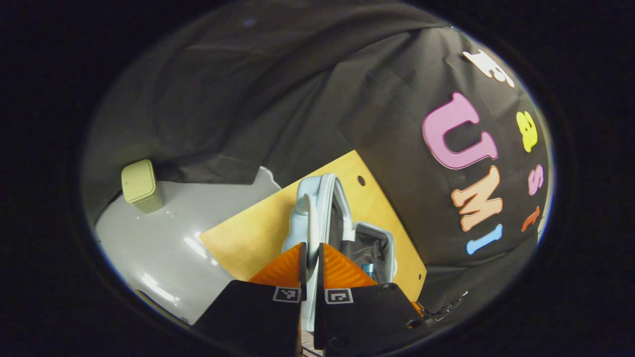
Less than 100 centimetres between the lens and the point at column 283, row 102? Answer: Yes
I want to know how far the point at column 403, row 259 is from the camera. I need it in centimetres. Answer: The point at column 403, row 259 sits about 62.0 centimetres away.
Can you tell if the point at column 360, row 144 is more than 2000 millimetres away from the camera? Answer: No
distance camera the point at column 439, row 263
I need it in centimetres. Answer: 65.8 centimetres or so.
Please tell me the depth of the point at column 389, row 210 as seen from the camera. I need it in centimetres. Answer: Roughly 72.9 centimetres.
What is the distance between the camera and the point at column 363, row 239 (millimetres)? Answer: 466 millimetres or so.
